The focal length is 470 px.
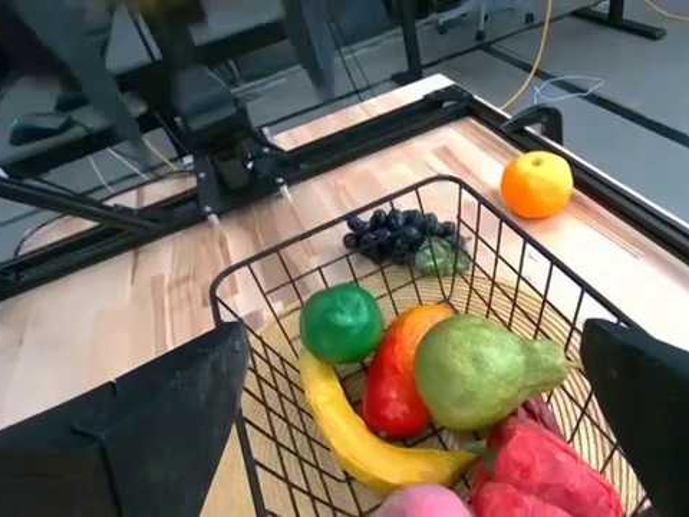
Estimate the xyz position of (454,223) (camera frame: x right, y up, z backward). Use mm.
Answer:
(120, 38, -497)

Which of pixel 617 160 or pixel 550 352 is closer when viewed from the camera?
pixel 550 352

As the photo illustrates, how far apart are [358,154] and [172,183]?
31.7cm

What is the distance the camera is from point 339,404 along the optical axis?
0.36 metres

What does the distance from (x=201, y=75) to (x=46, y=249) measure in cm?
35.4

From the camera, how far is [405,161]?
2.194 feet

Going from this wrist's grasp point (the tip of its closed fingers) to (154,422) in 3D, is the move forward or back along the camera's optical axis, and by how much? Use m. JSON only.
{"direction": "back", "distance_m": 0.037}

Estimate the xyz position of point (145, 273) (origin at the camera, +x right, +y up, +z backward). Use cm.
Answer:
(-26.0, -2.0, -63.0)

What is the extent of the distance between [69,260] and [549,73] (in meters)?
2.77

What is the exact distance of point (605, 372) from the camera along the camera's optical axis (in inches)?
3.65

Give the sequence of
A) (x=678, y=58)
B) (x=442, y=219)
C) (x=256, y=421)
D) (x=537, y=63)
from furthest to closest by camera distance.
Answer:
(x=537, y=63)
(x=678, y=58)
(x=442, y=219)
(x=256, y=421)

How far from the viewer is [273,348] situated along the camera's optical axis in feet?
1.54

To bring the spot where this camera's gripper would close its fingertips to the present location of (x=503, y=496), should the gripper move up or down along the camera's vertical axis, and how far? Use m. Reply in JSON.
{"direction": "down", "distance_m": 0.117}

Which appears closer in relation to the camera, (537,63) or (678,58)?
(678,58)

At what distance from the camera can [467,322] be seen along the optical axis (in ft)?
1.01

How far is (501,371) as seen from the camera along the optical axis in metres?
0.28

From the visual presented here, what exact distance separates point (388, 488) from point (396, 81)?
317.1 cm

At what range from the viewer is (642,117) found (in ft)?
6.91

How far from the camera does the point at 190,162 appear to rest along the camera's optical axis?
0.82m

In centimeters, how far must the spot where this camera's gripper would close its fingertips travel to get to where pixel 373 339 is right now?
26.0

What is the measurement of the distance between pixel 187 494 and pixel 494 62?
3.31 m

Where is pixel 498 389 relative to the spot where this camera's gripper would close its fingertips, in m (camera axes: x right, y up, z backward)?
(0.076, -0.062, -0.171)

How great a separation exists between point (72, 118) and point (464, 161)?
2.641 ft

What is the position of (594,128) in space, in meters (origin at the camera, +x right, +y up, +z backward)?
(1.204, 0.624, -2.134)

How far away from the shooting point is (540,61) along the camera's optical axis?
9.195 ft

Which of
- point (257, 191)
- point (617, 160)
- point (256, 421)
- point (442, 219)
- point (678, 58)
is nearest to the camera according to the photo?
point (256, 421)
